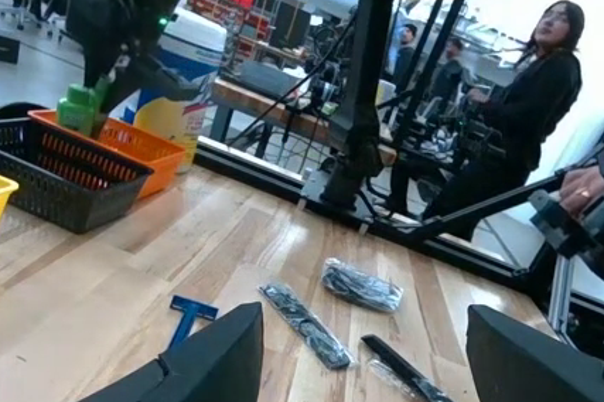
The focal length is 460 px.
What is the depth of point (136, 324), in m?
0.356
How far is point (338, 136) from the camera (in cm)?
70.5
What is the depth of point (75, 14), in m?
0.474
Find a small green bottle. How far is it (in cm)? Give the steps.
Location: (77, 105)
Edges: (71, 128), (86, 89)
Size in the image = √((86 - 71)² + (128 - 89)²) = 42 px
Real size ≈ 4.9 cm
Distance = focal length · real size / size in the image = 460 · 4.9 / 42 = 53.7 cm
